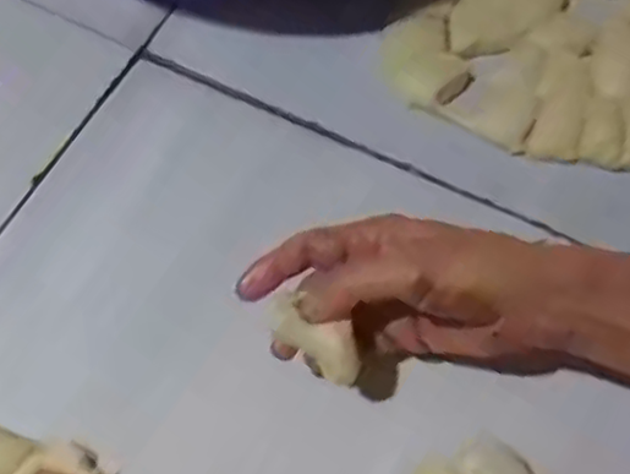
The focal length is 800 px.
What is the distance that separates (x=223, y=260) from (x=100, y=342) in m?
0.10

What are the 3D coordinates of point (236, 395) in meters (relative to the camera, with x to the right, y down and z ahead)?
(-0.056, 0.113, 0.572)

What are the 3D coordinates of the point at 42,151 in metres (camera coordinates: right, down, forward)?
(-0.186, -0.058, 0.538)

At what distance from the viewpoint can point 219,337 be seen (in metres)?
0.58

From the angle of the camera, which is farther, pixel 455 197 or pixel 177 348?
pixel 177 348

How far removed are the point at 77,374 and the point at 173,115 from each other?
0.19m

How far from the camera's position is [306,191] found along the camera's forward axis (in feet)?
1.80

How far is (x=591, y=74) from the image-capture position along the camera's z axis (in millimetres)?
557

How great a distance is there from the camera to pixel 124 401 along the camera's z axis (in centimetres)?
56.4

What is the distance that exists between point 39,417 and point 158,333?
3.84 inches

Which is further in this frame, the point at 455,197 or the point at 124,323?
the point at 124,323

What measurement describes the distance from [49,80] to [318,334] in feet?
0.94

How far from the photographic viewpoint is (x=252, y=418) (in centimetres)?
56.9

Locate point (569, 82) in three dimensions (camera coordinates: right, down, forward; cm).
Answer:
(17.7, -10.7, 55.5)

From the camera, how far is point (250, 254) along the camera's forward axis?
56.7cm

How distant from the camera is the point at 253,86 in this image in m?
0.54

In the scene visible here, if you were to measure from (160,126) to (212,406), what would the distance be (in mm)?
201

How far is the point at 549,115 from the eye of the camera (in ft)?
1.80

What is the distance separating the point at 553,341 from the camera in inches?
15.48

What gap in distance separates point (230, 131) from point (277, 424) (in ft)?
0.68
